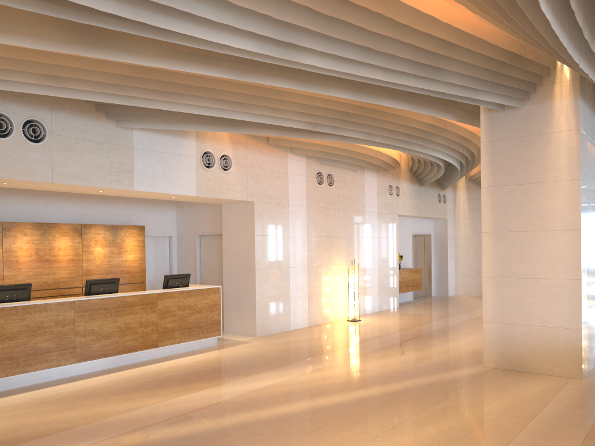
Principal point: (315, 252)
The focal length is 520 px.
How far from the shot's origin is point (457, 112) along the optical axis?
7.40 metres

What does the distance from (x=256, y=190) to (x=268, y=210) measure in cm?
49

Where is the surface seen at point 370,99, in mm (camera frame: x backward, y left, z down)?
(-6444, -689, -1916)

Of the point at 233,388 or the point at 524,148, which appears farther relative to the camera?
the point at 524,148

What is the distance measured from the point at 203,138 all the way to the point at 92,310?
11.2 feet

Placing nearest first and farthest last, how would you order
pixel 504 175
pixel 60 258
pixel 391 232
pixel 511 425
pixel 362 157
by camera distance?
pixel 511 425 < pixel 504 175 < pixel 60 258 < pixel 362 157 < pixel 391 232

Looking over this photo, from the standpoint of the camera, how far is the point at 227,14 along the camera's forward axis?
4322mm

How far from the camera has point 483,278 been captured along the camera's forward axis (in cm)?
717

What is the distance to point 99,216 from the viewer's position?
33.0 feet

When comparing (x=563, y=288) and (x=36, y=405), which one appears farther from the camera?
(x=563, y=288)

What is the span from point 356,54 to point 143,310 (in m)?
4.97

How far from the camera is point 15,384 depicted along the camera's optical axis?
644 cm

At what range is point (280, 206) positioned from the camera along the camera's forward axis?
10411 millimetres

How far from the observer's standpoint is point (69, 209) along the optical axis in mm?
9597

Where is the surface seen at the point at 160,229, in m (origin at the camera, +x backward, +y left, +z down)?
(-11.20, 3.37, -0.50)

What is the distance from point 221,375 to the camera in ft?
22.7

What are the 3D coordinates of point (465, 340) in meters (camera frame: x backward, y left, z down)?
(-9.25, -2.70, 1.57)

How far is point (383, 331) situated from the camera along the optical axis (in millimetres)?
10274

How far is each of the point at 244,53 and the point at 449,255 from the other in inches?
537

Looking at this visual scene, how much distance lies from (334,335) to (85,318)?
15.1 ft

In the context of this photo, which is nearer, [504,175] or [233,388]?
[233,388]

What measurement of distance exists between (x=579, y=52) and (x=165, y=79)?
15.0 feet

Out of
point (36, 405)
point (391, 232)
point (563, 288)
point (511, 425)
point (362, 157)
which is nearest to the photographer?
point (511, 425)
